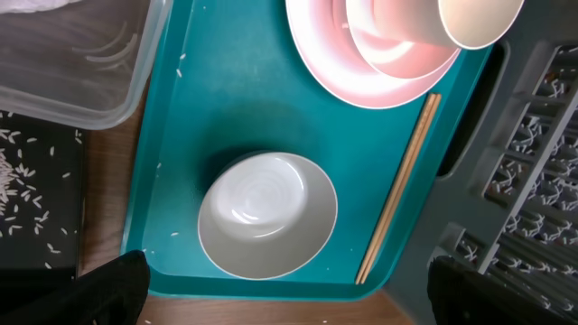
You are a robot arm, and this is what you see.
Q1. side-to-side offset of the bowl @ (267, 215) from fingertips
Roughly is fine.
A1. For the bowl: 0.02 meters left.

